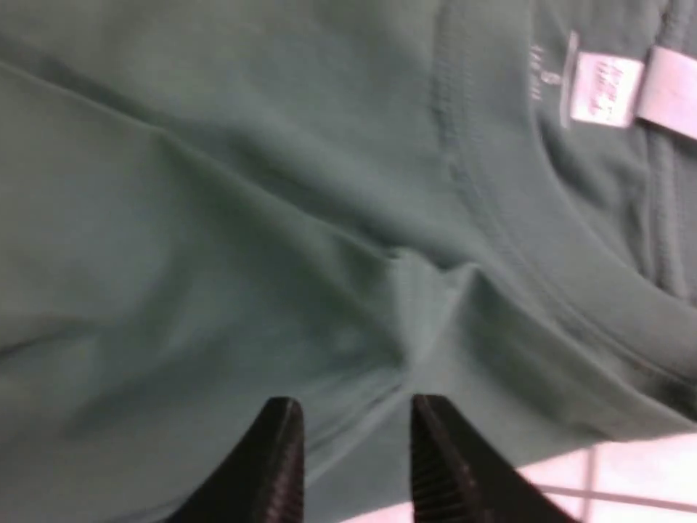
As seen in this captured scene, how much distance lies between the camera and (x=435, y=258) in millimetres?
204

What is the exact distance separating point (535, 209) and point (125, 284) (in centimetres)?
12.7

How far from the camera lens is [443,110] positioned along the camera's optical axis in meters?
0.20

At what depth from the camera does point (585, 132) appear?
0.21 metres

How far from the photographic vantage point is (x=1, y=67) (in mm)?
191

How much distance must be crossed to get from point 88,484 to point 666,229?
19.5 centimetres

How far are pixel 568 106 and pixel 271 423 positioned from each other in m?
0.15

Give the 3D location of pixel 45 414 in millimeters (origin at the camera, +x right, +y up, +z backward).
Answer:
(-92, -46, -198)

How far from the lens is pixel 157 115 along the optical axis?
195mm

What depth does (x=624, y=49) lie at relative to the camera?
0.674ft

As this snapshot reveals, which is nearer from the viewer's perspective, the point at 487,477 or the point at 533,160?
the point at 487,477

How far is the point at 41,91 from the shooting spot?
0.19m

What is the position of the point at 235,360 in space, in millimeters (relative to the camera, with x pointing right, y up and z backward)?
(-34, -30, -197)

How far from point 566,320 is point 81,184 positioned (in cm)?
15.4

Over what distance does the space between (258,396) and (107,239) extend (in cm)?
6.5

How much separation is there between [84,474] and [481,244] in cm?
14.1

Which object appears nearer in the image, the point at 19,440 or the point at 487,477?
the point at 487,477

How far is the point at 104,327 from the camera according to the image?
7.78 inches

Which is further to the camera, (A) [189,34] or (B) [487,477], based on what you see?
(A) [189,34]

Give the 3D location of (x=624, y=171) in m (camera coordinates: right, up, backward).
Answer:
(0.085, 0.028, -0.206)

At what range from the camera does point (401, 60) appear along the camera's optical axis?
20.1 centimetres
